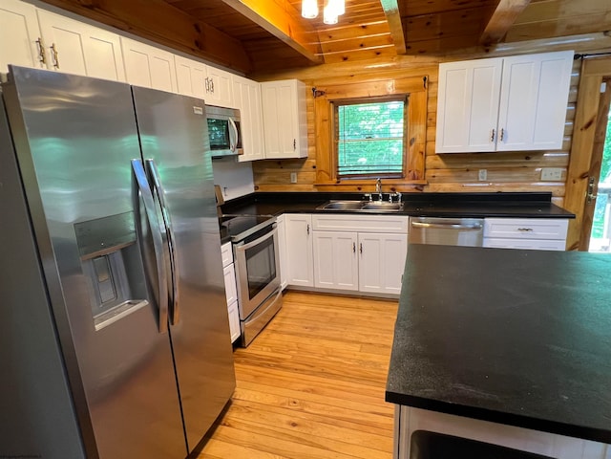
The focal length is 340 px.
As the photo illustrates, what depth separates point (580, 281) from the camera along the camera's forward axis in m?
1.37

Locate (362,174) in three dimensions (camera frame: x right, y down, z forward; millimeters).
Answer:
(627, -606, 3707)

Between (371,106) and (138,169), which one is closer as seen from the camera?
(138,169)

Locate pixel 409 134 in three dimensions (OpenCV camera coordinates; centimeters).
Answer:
(105, -96, 339)

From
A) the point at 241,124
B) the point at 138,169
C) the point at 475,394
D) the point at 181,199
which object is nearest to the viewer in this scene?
the point at 475,394

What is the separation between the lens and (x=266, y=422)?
1.92 m

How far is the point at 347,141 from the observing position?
12.1 ft

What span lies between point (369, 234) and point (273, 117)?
158 centimetres

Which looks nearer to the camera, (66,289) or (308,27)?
(66,289)

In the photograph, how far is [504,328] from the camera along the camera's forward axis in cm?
103

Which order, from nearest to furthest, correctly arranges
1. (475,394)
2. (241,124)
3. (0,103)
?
(475,394), (0,103), (241,124)

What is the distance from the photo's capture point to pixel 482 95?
9.37 ft

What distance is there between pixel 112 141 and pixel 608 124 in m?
3.79

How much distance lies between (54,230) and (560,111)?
11.3 ft

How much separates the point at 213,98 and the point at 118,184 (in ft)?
5.70

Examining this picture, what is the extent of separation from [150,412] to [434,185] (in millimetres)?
3077

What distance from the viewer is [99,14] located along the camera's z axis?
6.68 feet

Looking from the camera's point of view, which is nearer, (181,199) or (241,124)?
(181,199)

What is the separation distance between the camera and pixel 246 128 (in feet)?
10.7

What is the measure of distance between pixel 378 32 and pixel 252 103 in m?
1.38

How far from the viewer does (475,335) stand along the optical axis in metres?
1.00

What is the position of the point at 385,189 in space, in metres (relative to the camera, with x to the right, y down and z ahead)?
(0.85, -0.42, 3.58)

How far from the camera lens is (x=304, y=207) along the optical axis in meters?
3.50
